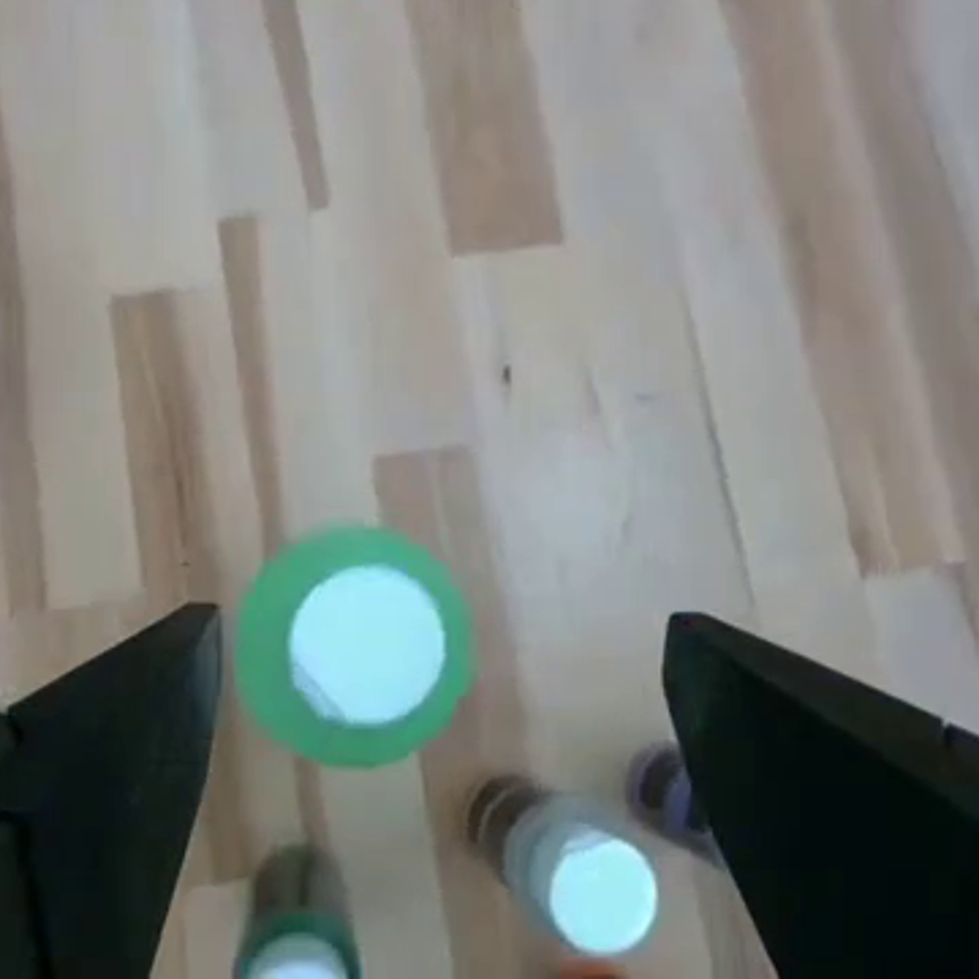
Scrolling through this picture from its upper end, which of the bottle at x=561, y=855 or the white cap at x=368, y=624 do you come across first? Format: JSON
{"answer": "the white cap"}
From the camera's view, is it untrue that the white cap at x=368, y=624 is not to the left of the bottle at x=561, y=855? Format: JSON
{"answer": "yes"}
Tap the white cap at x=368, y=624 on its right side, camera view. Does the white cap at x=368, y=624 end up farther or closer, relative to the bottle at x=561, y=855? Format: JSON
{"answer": "farther"}
